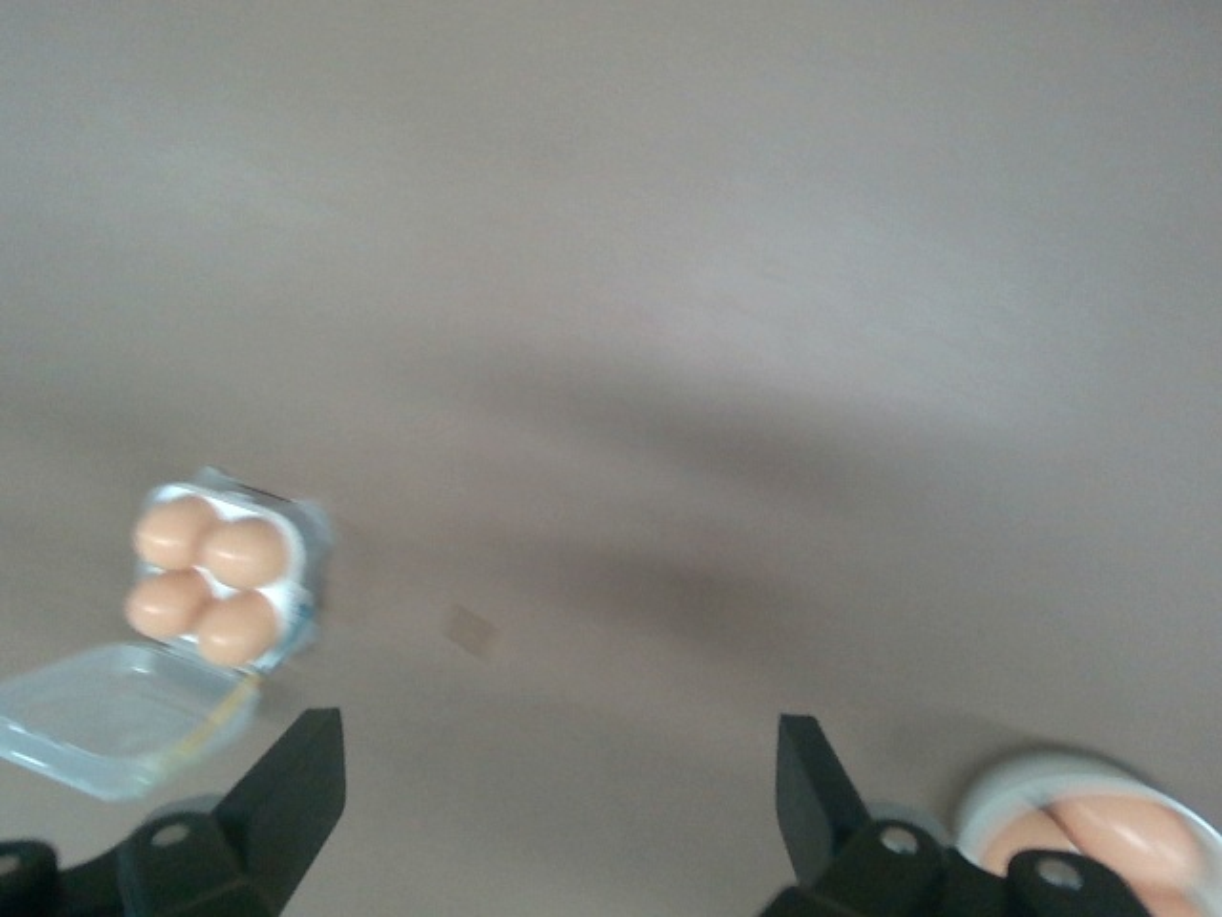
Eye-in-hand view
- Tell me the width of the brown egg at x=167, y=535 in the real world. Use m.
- I'd estimate 0.035 m.
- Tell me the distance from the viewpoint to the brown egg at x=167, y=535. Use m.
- It's about 0.406 m away.
